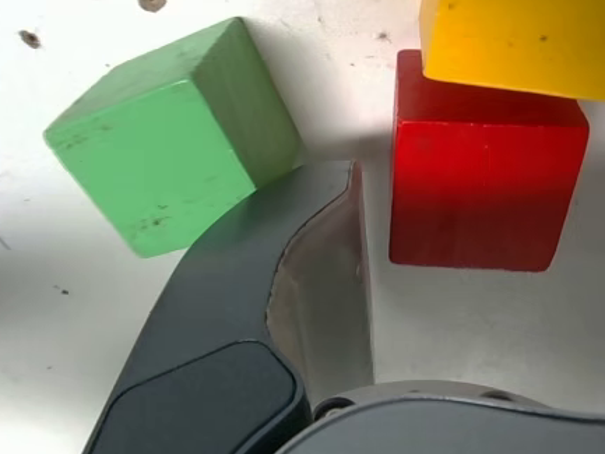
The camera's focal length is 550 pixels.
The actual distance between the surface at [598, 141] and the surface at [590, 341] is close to 3.4 in.
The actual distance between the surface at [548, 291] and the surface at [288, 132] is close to 4.2 in.
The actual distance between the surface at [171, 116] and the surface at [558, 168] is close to 3.2 in.
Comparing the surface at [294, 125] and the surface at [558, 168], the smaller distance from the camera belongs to the surface at [558, 168].
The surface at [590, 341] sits 7.7 in from the camera.
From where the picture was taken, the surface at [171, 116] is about 4.5 in away.
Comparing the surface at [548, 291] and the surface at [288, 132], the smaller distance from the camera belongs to the surface at [288, 132].
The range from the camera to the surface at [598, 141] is 5.8 in.
